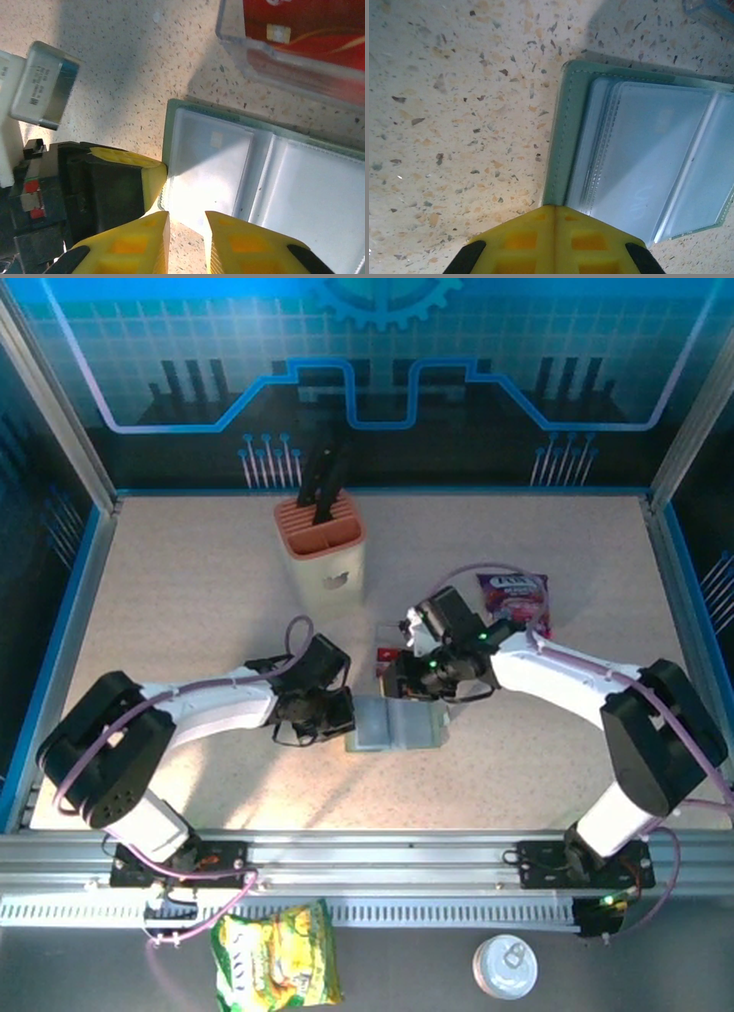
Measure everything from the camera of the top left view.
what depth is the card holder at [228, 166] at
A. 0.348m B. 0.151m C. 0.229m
B

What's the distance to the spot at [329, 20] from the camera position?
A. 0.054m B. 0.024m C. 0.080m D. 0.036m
C

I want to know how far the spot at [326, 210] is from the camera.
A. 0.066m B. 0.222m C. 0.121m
C

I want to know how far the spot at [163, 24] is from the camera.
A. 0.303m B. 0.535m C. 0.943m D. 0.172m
D

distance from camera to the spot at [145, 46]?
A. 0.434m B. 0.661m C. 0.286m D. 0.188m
D

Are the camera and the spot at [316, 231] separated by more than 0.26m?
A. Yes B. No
B

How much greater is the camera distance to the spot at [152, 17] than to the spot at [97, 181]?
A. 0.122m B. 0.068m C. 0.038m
C

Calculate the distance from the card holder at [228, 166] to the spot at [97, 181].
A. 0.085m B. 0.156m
A

